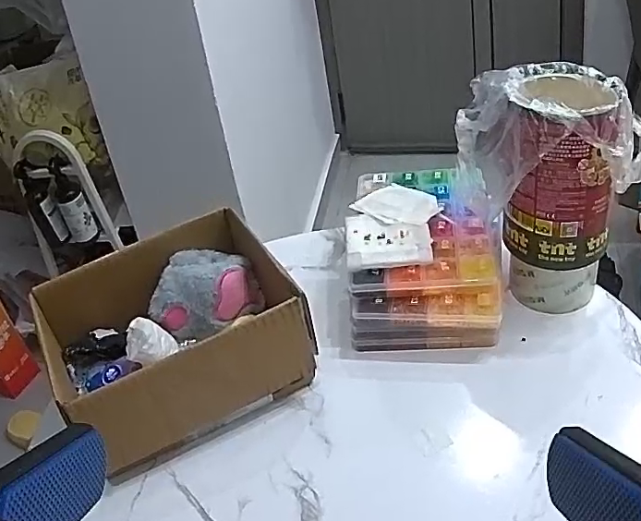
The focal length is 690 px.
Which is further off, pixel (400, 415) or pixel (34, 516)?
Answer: pixel (400, 415)
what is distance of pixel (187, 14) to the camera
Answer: 1087 millimeters
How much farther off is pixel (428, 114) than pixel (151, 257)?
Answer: 1539 millimeters
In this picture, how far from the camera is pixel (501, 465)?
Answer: 490 millimeters
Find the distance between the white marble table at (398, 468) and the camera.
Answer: 502 millimeters
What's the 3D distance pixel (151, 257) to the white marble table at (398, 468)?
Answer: 289 millimeters
